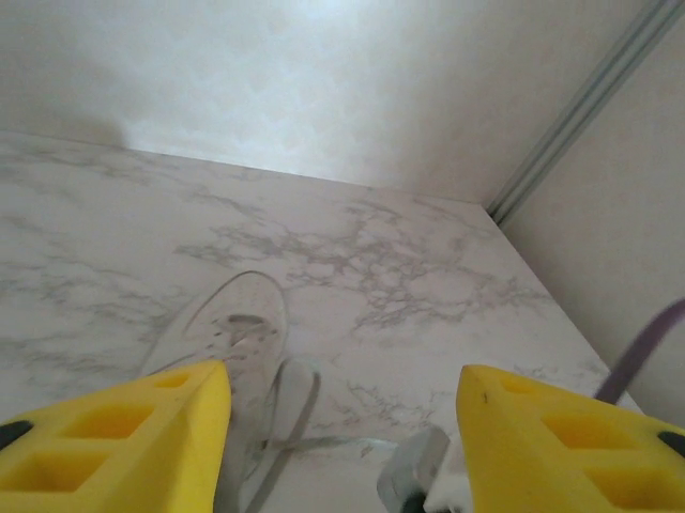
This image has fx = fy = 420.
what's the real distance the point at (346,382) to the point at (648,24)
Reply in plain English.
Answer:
The point at (346,382) and the point at (648,24) sit about 0.649m from each other.
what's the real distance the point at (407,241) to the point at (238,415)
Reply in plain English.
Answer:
The point at (407,241) and the point at (238,415) sit about 0.415m from each other.
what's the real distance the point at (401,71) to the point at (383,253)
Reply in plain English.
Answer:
The point at (401,71) and the point at (383,253) sit about 0.238m from each other.
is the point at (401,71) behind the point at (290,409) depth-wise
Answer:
Yep
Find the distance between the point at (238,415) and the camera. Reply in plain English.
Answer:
The point at (238,415) has a depth from the camera of 0.235m.
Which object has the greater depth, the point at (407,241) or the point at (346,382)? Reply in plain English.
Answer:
Of the point at (407,241) and the point at (346,382), the more distant from the viewpoint is the point at (407,241).
